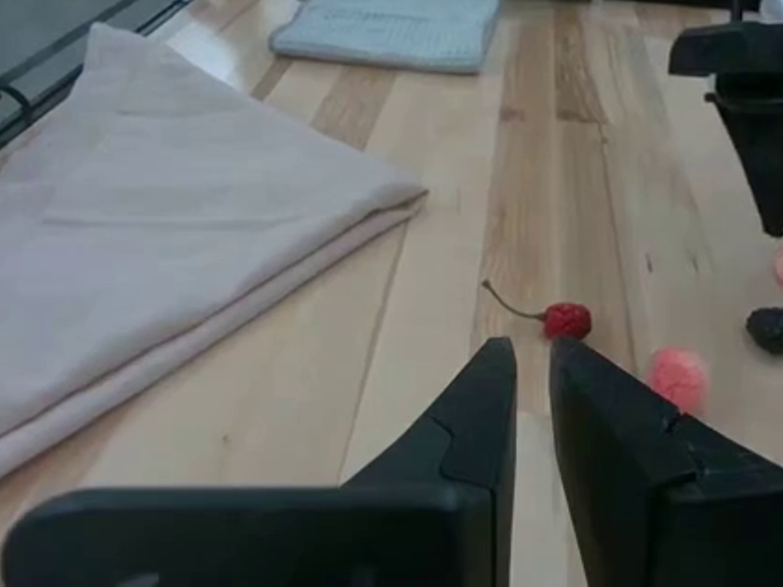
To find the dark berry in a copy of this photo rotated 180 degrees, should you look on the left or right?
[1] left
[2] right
1
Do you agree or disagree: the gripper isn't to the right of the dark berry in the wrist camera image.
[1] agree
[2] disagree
1
